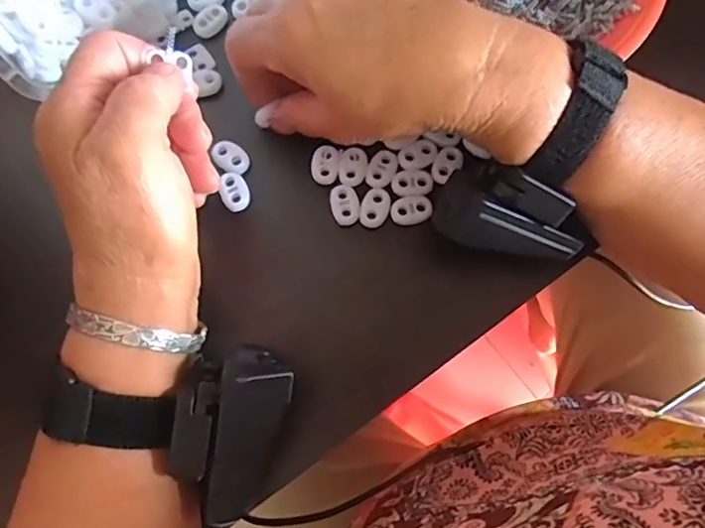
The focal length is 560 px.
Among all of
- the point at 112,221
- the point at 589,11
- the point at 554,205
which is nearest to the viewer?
the point at 112,221

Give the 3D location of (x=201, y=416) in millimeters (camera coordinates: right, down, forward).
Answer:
(-58, 59, 214)

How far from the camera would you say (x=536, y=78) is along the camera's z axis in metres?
0.226

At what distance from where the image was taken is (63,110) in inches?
8.08

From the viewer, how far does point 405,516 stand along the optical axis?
12.20 inches

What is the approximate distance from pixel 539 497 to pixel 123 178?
224 mm

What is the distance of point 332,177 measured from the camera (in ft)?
1.007

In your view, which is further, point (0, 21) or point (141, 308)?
point (0, 21)

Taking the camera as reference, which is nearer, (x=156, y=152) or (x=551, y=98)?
(x=156, y=152)

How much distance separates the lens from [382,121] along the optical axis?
0.242m

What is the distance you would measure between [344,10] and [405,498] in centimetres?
26.2

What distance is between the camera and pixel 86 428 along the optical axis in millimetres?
206

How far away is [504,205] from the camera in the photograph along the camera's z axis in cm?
24.9

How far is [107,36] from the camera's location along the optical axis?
224 millimetres

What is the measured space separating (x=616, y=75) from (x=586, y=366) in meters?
0.278

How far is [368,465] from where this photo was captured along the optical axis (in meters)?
0.463

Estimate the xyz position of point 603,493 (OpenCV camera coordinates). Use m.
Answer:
(0.102, 0.093, 0.226)

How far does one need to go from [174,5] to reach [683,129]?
0.934 feet

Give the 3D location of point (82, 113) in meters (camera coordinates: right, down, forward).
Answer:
(-0.100, -0.056, 0.206)

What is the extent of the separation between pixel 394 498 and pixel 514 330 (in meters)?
0.745

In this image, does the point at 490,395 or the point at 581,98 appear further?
the point at 490,395

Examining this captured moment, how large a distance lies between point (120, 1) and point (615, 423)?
1.181ft

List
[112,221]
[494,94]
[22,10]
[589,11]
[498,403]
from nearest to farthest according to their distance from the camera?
[112,221], [494,94], [22,10], [589,11], [498,403]
